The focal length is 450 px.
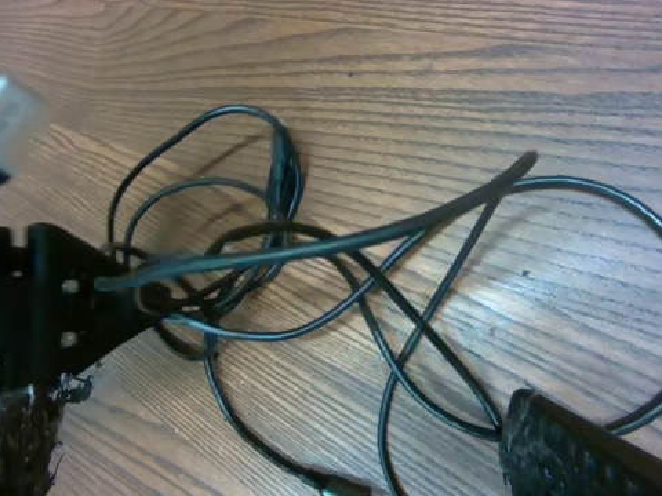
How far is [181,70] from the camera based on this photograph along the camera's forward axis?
337 mm

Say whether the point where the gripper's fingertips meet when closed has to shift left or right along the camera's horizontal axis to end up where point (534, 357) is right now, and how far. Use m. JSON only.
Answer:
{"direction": "right", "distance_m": 0.100}

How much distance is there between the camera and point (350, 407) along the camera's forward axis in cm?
23.9

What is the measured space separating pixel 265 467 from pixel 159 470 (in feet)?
0.271

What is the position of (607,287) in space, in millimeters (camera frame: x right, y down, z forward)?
(118, 17, 204)

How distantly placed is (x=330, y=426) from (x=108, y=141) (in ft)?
0.943

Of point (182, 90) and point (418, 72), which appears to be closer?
point (418, 72)

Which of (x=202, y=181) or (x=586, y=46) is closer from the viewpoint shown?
(x=586, y=46)

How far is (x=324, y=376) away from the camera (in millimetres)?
248

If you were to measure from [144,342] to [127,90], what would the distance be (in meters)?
0.210

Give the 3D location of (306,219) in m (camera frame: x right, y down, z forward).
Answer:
(-0.015, -0.017, 0.269)

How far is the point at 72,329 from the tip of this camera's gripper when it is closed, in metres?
0.127

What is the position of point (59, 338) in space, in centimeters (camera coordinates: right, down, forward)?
(-10.7, 3.6, 16.7)

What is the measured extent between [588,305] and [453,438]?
8.6 centimetres

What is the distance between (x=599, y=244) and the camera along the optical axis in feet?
0.682

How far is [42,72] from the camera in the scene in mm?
422

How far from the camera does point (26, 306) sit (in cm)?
15.7

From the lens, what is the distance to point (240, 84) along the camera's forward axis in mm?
309

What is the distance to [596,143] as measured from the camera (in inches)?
8.46

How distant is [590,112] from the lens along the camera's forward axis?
0.218m

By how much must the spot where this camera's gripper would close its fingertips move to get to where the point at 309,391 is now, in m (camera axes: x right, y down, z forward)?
(-0.003, 0.046, 0.155)

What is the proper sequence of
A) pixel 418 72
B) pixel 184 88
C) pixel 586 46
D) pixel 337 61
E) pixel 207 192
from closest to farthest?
1. pixel 586 46
2. pixel 418 72
3. pixel 337 61
4. pixel 207 192
5. pixel 184 88

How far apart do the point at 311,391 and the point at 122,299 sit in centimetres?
11.4

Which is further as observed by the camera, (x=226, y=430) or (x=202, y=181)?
(x=202, y=181)

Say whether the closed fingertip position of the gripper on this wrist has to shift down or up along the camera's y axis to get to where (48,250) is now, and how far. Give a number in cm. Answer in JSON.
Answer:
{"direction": "up", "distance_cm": 3.3}

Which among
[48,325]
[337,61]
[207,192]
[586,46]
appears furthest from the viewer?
[207,192]

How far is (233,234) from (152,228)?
0.081 meters
